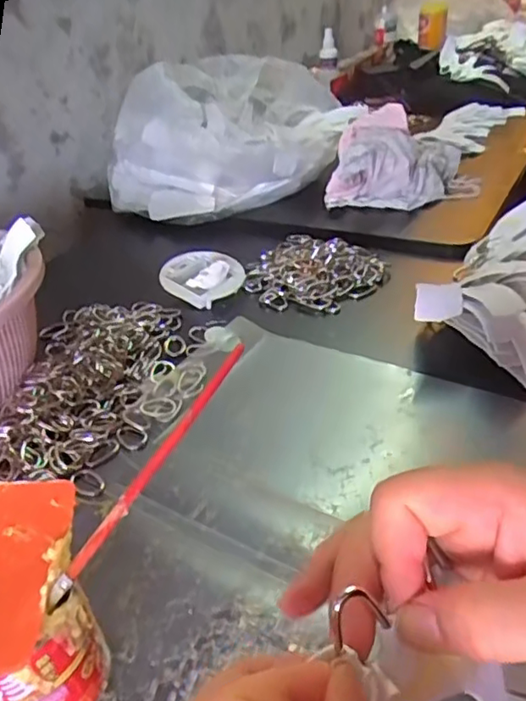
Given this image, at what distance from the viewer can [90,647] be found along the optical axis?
288mm

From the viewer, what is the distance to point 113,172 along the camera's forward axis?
850 mm

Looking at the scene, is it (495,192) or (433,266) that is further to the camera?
(495,192)

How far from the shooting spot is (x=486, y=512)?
188mm

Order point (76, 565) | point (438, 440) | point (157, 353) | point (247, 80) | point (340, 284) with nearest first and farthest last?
point (76, 565), point (438, 440), point (157, 353), point (340, 284), point (247, 80)

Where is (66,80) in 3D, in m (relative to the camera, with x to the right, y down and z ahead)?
(-0.295, -0.404, 0.899)

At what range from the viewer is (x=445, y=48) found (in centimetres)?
121.0

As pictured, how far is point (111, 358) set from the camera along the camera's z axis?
0.532 m

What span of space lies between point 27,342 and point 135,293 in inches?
19.99

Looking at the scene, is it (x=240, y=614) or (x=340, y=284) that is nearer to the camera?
(x=240, y=614)

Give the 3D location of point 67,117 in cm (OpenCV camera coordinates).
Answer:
(-30.0, -35.7, 91.8)

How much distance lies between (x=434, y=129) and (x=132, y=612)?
91.8cm

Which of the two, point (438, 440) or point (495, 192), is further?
point (495, 192)

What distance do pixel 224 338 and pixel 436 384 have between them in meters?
0.194

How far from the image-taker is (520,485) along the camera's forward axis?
0.628 ft

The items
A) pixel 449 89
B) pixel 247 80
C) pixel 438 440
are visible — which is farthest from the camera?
pixel 449 89

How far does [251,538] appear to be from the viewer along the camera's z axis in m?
0.373

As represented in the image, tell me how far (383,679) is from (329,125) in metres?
0.774

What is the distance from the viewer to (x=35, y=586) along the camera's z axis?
0.278 m

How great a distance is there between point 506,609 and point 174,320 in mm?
467

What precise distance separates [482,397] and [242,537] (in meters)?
0.219

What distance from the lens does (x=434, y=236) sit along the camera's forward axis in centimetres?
78.8

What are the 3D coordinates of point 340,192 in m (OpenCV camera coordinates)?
(0.098, -0.198, 0.754)
